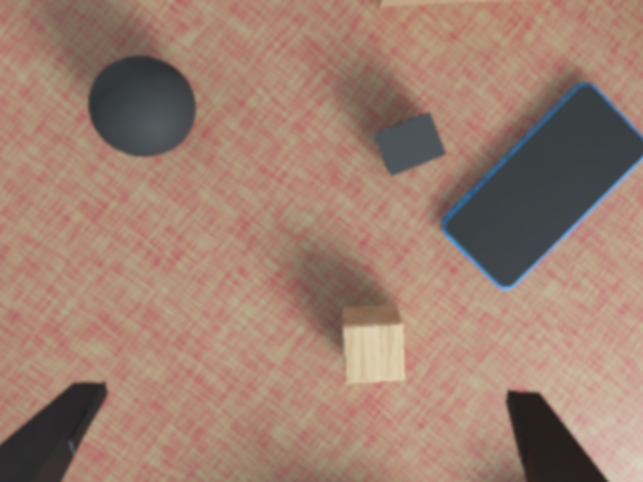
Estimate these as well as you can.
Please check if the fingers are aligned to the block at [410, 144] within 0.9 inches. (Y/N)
N.
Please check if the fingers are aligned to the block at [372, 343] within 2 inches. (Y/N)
N.
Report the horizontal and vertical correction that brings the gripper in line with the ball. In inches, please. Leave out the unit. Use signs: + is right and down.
[-4.5, -0.6]
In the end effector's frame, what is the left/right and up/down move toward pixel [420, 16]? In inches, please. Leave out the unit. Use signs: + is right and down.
[1.7, -2.0]
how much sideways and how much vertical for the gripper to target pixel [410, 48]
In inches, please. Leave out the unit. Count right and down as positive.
[1.5, -1.2]
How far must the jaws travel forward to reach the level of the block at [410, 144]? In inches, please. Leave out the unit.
8.8
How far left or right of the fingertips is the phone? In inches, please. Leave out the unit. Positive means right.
5.0
